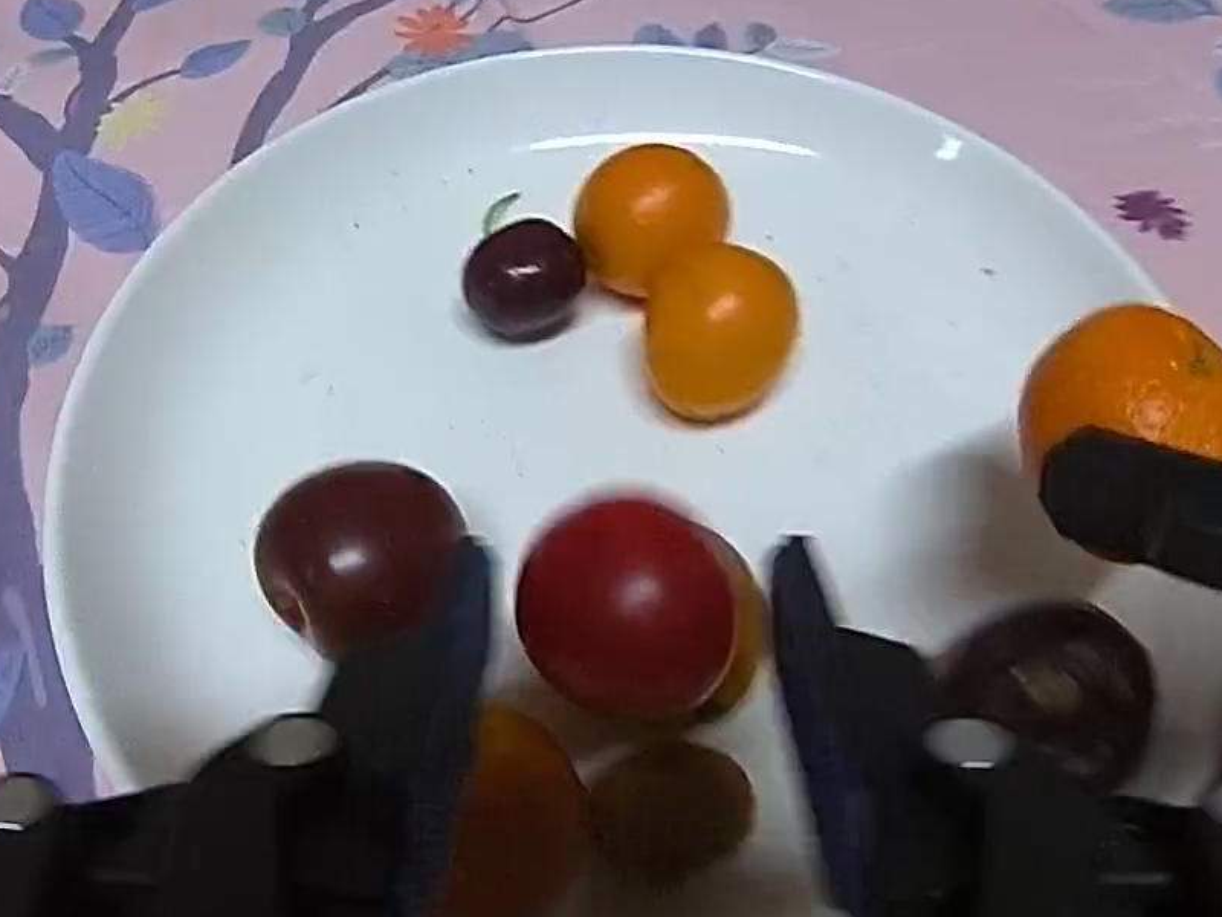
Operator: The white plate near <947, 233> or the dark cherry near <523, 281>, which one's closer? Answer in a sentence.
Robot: Weighing the dark cherry near <523, 281> against the white plate near <947, 233> for camera distance, the nearer is the dark cherry.
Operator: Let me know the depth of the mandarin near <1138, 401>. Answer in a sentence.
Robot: The mandarin near <1138, 401> is at a depth of 13.5 centimetres.
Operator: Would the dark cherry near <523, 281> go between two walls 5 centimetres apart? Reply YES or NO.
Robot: YES
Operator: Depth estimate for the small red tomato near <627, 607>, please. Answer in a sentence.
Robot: From the viewpoint of this photo, the small red tomato near <627, 607> is 11.8 centimetres away.
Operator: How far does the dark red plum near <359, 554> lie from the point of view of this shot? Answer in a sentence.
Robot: From where the picture was taken, the dark red plum near <359, 554> is about 15.0 centimetres away.
